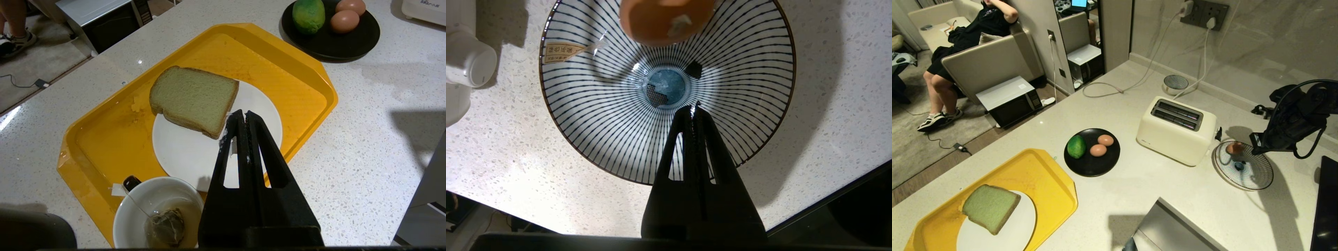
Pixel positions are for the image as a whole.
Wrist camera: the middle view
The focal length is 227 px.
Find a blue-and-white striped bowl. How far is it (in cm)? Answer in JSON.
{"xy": [592, 115], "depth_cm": 19.1}
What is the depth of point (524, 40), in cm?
17.5
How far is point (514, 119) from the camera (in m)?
0.21
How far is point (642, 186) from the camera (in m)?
0.26
